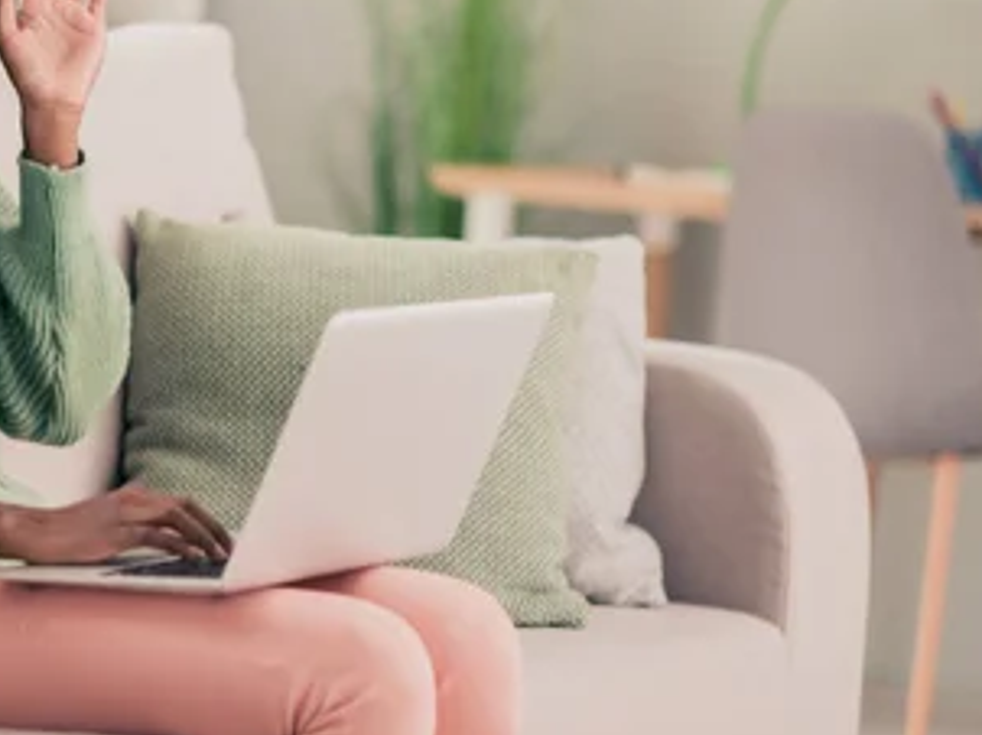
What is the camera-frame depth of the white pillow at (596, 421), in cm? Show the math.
Edge pixels: (573, 240), (597, 602)
True size across the view ≈ 32.2 cm
Apparent size = √((597 − 573)² + (602 − 240)²) = 363 px
Focal length ≈ 3480 px
Distance = focal length × true size ÷ apparent size = 3480 × 32.2 ÷ 363 = 308.7 cm
